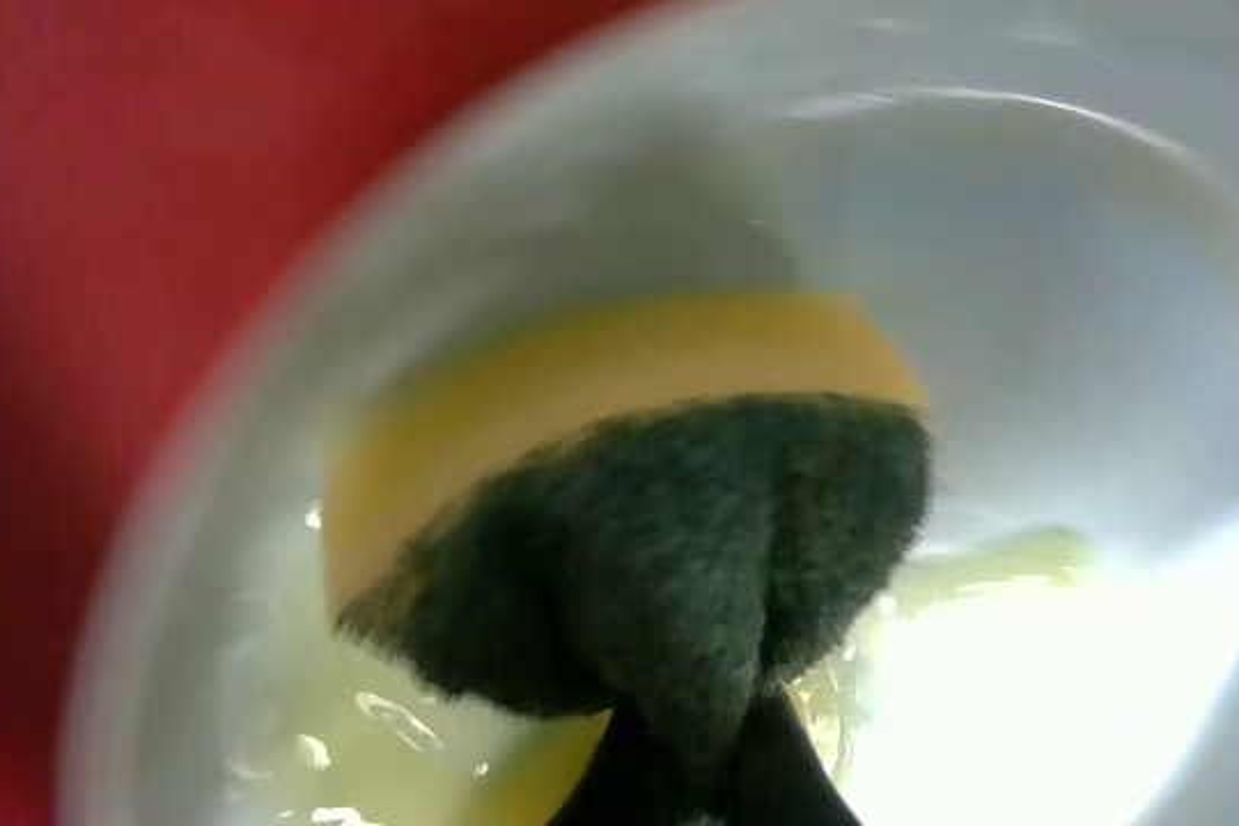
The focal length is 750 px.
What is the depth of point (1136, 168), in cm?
8.9
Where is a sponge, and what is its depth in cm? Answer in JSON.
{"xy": [625, 503], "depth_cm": 7.7}
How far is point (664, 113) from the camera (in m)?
0.077
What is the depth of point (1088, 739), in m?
0.117
